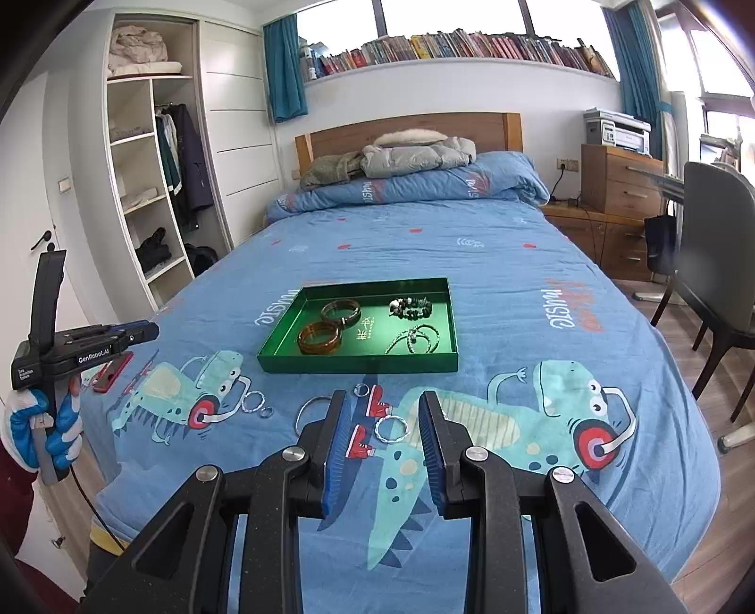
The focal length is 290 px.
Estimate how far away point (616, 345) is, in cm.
36.5
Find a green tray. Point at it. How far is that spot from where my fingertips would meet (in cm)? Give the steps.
Where the fingertips would meet: pixel (386, 402), depth: about 12.9 cm
Green tray: pixel (359, 365), depth: about 40.0 cm
Ahead = object depth - fingertip depth = 40.0 - 12.9 = 27.1 cm
Right of the fingertips: about -3.6 cm
Down from the fingertips: about 2.3 cm
Distance = sqrt(ahead^2 + right^2 + down^2) = sqrt(27.1^2 + (-3.6)^2 + 2.3^2) = 27.4 cm
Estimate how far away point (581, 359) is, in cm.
35.6
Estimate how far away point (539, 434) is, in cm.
28.3
